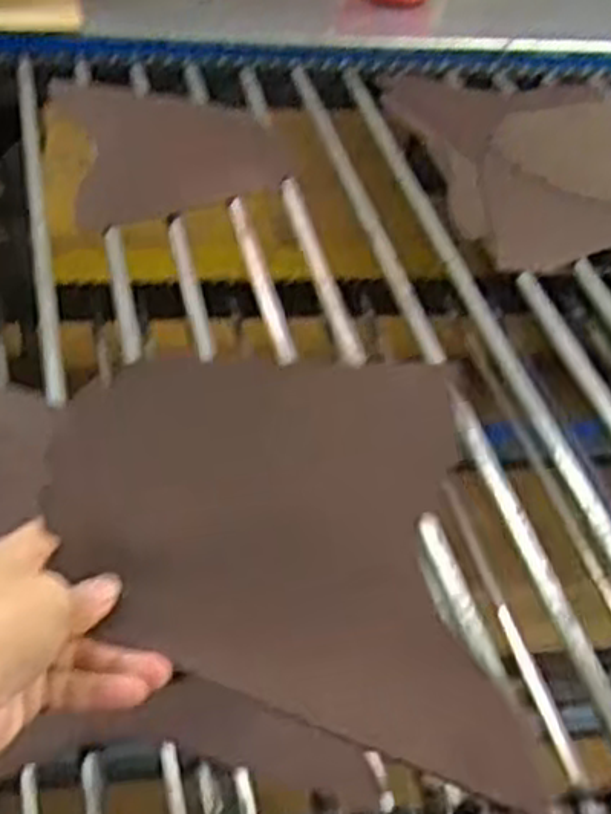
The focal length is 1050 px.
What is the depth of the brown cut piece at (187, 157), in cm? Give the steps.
Opposite edges: (50, 89), (293, 169)
Real span ≈ 23.9 cm
Span in the image = sqrt((293 - 50)^2 + (169 - 89)^2) = 256 px
Distance = focal length * real span / span in the image = 1050 * 23.9 / 256 = 98.0 cm
